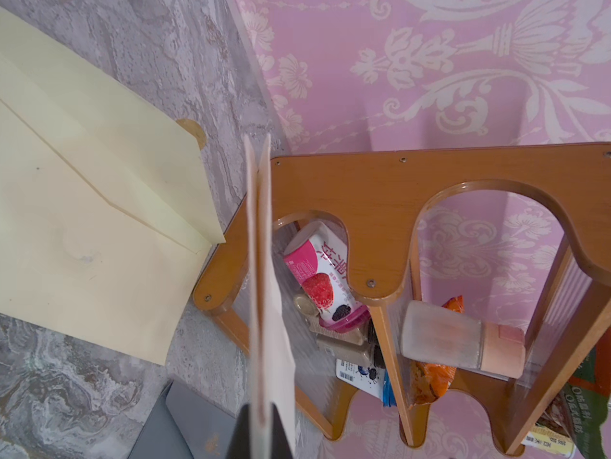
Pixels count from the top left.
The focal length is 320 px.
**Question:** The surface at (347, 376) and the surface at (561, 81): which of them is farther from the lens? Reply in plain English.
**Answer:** It would be the surface at (347, 376).

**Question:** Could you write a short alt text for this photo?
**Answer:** A brown shelf holding bottles and packets stands against pink floral wallpaper, with a cream paper item on the marbled surface beside it.

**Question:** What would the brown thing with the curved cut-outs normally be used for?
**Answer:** Storing and organising small items.

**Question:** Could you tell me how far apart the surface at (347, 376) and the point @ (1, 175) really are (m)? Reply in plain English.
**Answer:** Just about 0.597 m.

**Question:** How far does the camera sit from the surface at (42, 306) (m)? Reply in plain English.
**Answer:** 0.173 m, roughly.

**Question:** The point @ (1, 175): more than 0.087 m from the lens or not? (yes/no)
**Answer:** yes

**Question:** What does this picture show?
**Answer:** It shows a brown shelf with a clear bottle, a container with berries on its label and some packets, against pink patterned wallpaper, with a cream envelope-like item on a grey marbled surface and a blurry upright object in front.

